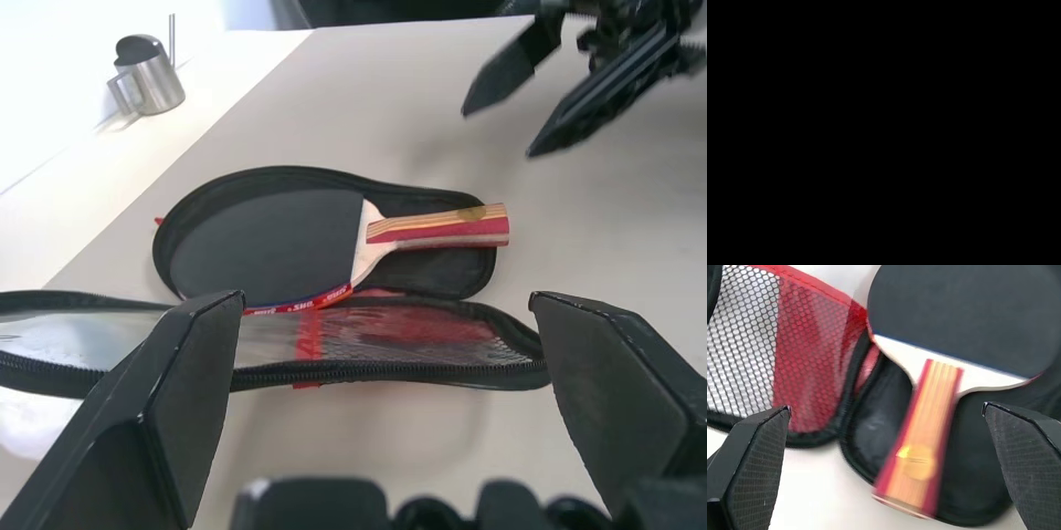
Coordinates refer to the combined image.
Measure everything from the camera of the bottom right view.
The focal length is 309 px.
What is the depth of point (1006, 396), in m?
0.189
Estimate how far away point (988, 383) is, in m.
0.191
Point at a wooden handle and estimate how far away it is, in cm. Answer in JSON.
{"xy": [917, 435], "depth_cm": 17.1}
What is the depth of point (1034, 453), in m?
0.078
